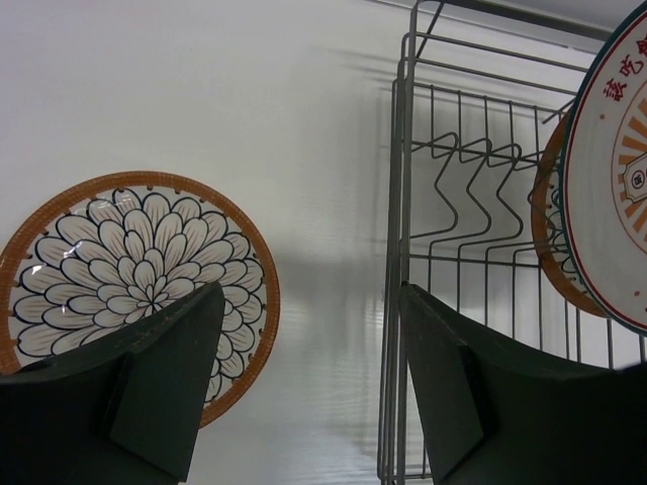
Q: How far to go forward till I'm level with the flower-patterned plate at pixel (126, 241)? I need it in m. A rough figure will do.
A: 0.13 metres
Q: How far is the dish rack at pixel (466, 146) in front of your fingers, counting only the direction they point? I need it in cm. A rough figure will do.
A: 26 centimetres
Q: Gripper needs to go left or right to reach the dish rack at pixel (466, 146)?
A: right
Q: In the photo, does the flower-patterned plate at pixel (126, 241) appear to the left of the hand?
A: yes
